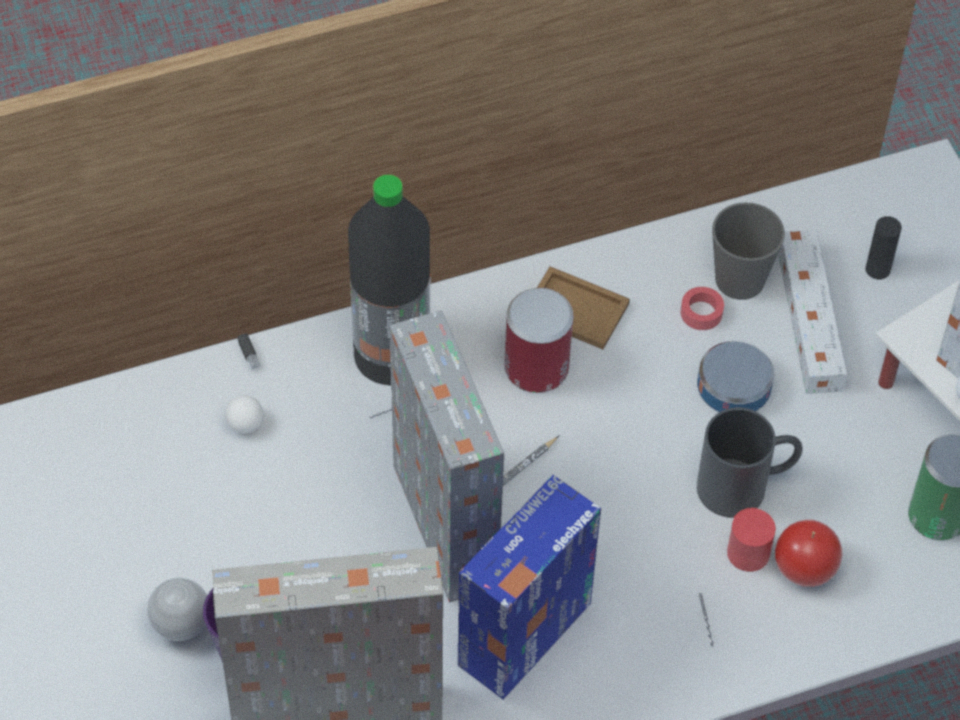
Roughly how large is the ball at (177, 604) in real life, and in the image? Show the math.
Actual size ≈ 6.5 cm
Endpoints: (177, 578), (177, 640)
Apparent size = 640 - 578 = 62 px
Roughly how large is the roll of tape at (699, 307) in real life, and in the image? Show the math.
Actual size ≈ 4.8 cm
Endpoints: (681, 305), (722, 311)
Apparent size = sqrt((722 - 681)^2 + (311 - 305)^2) = 41 px
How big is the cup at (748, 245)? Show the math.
Actual size ≈ 11.2 cm
Endpoints: (748, 202), (748, 298)
Apparent size = 298 - 202 = 96 px
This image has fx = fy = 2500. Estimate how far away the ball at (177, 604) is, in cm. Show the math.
Depth = focal length * actual size / apparent size = 2500 * 6.5 / 62 = 262.1 cm
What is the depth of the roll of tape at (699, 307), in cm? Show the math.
Depth = focal length * actual size / apparent size = 2500 * 4.8 / 41 = 292.7 cm
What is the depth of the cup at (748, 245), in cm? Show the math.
Depth = focal length * actual size / apparent size = 2500 * 11.2 / 96 = 291.7 cm
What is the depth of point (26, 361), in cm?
301.3
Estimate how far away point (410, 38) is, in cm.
277.9
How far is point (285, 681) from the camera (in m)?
2.465
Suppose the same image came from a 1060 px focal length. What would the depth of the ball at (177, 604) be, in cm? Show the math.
Depth = focal length * actual size / apparent size = 1060 * 6.5 / 62 = 111.1 cm
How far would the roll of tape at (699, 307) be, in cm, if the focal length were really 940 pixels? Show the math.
Depth = focal length * actual size / apparent size = 940 * 4.8 / 41 = 110.0 cm
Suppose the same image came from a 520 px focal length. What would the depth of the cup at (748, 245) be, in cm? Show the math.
Depth = focal length * actual size / apparent size = 520 * 11.2 / 96 = 60.7 cm
